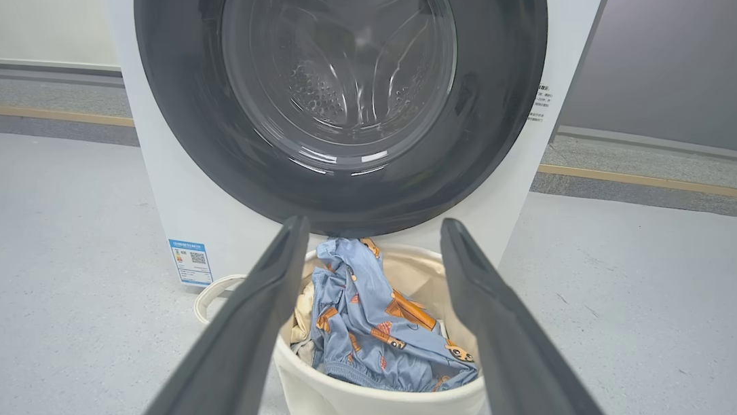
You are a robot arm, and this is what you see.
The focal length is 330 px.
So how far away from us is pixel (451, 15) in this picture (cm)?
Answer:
37 cm
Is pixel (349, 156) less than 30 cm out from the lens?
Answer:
no
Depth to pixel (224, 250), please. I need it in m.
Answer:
0.64 m
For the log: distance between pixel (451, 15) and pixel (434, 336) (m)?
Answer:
0.41 m
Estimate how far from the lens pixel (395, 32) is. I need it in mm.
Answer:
408 mm
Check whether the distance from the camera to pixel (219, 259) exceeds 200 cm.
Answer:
no
